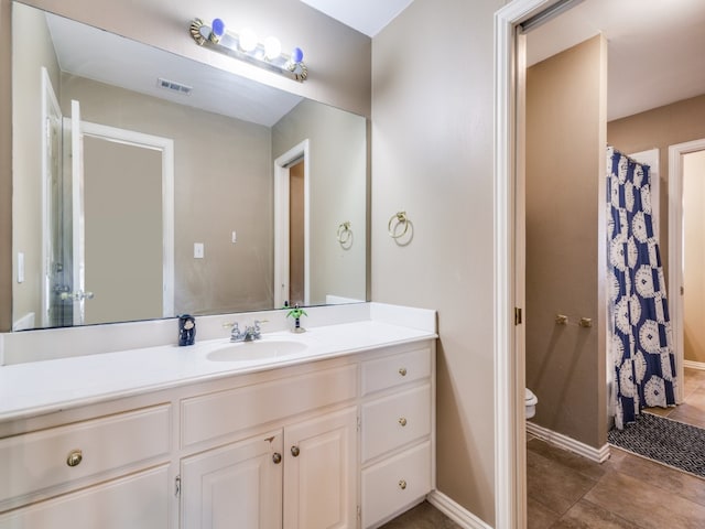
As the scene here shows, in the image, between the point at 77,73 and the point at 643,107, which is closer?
the point at 77,73

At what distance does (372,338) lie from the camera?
151 cm

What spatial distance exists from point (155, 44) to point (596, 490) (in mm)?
2993

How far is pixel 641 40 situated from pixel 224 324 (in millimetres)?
2931

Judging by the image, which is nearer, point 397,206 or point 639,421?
point 397,206

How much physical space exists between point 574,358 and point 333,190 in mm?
1864

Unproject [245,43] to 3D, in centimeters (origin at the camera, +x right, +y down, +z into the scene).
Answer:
(-50, -103, 154)

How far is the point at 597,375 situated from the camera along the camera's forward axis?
1.99 m

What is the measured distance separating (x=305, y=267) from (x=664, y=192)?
3158mm

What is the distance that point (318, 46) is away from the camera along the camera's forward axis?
6.01 ft

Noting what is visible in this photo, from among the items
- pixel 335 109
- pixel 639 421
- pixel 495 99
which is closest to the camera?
pixel 495 99

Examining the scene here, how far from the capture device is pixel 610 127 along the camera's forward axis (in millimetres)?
3115

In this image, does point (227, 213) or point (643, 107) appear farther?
point (643, 107)

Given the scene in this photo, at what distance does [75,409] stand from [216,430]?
37cm

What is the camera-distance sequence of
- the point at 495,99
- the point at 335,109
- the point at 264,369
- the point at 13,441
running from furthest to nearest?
the point at 335,109
the point at 495,99
the point at 264,369
the point at 13,441

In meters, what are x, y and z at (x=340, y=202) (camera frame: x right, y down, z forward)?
(-0.07, -0.39, 2.04)

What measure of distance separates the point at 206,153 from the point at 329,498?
1.59 metres

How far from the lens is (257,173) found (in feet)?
5.70

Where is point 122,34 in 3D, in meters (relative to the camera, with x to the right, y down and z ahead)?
(-0.92, -0.92, 1.31)

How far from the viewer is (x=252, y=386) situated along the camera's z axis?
1091 mm

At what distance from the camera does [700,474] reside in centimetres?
181

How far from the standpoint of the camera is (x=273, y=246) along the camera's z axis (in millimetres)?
1795

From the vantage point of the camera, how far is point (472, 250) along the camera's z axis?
148cm
